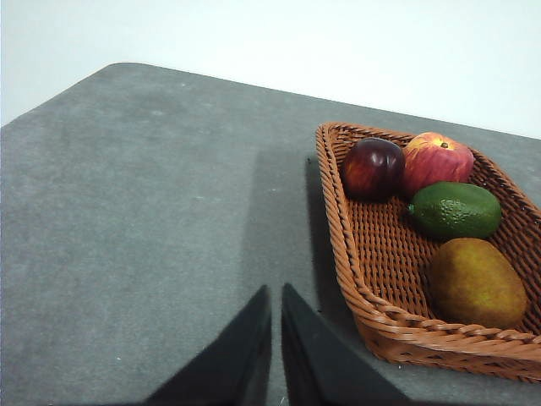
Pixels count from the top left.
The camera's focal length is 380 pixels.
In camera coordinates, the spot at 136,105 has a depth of 51.7 cm.
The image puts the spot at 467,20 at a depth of 63.4 cm.
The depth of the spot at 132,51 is 65.7 cm.
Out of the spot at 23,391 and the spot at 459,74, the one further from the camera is the spot at 459,74.
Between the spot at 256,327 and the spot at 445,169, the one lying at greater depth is the spot at 445,169.
